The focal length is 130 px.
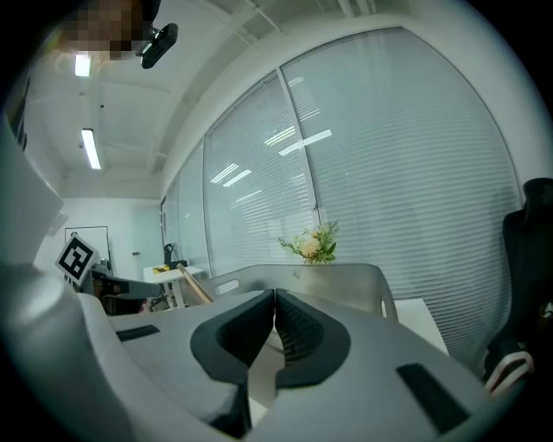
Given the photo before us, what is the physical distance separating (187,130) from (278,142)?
2198 mm

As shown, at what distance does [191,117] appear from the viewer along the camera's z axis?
1717mm

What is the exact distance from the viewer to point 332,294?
11.11 inches

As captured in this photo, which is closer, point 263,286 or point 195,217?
point 263,286

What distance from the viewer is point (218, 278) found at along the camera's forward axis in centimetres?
31.7

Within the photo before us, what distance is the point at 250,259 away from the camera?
0.844 m

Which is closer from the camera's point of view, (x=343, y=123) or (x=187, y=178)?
(x=343, y=123)

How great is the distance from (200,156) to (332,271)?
5.809ft

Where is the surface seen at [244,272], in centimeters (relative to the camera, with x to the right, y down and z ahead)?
(-10.0, 15.8, 38.9)

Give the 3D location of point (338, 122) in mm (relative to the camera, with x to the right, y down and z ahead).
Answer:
(299, -487, 505)

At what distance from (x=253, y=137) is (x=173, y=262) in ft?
5.663

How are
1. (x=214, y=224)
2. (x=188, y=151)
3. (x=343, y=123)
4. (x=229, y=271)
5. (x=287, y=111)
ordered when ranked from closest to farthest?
(x=343, y=123) → (x=287, y=111) → (x=229, y=271) → (x=214, y=224) → (x=188, y=151)

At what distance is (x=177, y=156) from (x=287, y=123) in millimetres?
2450

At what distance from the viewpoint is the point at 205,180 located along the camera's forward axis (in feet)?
4.075

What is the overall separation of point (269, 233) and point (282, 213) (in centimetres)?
14.6

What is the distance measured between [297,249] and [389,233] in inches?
14.50

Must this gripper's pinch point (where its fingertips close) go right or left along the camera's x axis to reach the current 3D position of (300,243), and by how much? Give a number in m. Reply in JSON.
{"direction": "right", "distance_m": 0.088}

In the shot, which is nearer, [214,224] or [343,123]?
[343,123]

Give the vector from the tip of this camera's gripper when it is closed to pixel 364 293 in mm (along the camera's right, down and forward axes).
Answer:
(199, 105, 127)

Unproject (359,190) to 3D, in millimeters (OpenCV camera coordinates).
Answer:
(340, -132, 478)

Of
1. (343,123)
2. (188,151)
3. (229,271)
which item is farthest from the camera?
(188,151)

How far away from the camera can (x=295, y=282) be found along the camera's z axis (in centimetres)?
34.4

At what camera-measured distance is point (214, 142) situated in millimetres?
1166

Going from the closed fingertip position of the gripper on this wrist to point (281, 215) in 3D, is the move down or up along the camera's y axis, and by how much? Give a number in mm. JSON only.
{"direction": "up", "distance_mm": 90}

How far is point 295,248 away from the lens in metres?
0.453

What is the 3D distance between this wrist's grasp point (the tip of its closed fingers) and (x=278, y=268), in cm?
28.6

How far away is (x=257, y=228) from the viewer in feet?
2.621
